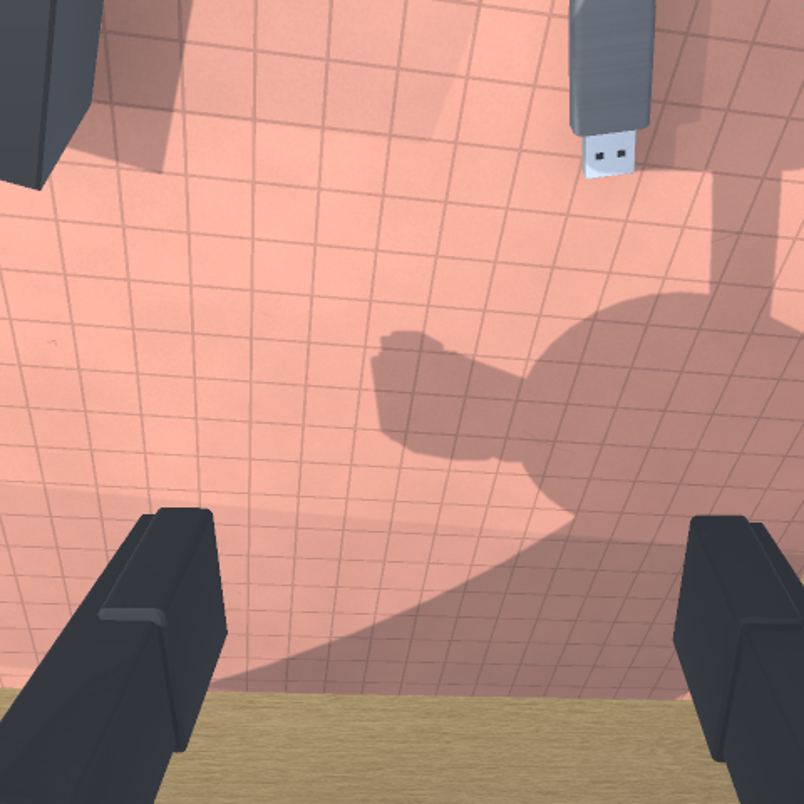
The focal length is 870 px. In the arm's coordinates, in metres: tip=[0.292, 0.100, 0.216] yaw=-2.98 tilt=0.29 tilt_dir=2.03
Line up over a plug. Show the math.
Plug: at (610, 79)
Where the gripper would land: (414, 204)
Offset right in the picture ≈ 0.044 m
Offset up in the picture ≈ 0.034 m
Picture right, in the arm's axes = (cos(yaw), sin(yaw)) = (cos(-2.98), sin(-2.98)) = (-0.987, -0.161)
Picture up, in the arm's axes = (-sin(yaw), cos(yaw)) = (0.161, -0.987)
Move = offset right × picture right + offset up × picture up = 0.044 × (-0.987, -0.161) + 0.034 × (0.161, -0.987) = (-0.038, -0.041) m
New position = tip + move = (0.292, 0.100) + (-0.038, -0.041) = (0.254, 0.059) m
Length of the move = √((-0.038)² + (-0.041)²) = 0.056 m
Already lined up (within 0.02 m)? 0.056 ≥ 0.02, so no
